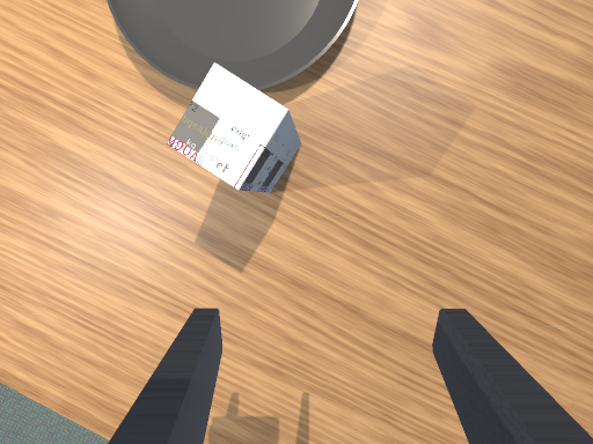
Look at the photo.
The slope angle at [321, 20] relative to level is 29 degrees.
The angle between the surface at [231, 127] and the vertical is 90 degrees.
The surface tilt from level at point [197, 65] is 29 degrees.
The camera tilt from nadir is 6 degrees.
